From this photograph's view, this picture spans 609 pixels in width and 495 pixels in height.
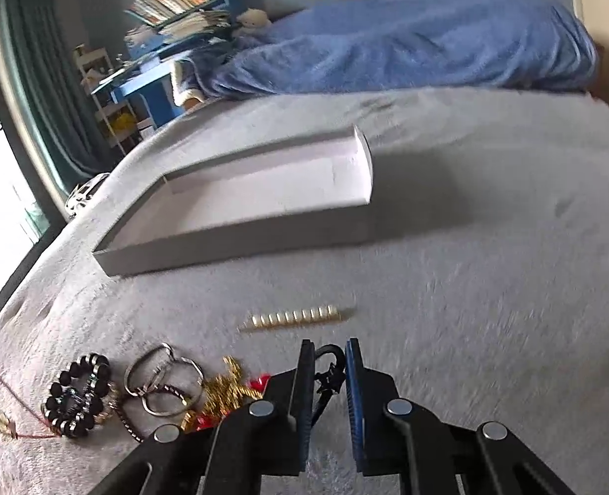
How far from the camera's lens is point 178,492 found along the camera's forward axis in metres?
0.050

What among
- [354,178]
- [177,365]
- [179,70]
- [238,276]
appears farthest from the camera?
[179,70]

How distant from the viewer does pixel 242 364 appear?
0.177 meters

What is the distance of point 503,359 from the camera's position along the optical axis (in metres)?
0.133

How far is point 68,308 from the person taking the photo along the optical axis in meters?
0.284

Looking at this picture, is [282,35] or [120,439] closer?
[120,439]

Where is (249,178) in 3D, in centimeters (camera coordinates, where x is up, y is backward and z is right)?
(9.1, -39.4, -7.3)

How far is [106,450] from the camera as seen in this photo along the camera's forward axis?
0.140 metres

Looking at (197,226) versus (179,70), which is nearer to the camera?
(197,226)

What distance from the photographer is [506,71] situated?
57.5cm

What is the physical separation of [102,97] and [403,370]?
7.952ft

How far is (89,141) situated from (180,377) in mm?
2227

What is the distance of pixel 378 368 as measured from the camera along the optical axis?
0.154 m

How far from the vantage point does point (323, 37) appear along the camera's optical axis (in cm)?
82.6

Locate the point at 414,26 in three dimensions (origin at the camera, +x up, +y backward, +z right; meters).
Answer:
(0.692, -0.716, 0.315)

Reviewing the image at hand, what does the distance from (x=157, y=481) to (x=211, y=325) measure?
0.543 feet

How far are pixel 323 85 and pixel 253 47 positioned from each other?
1.522ft
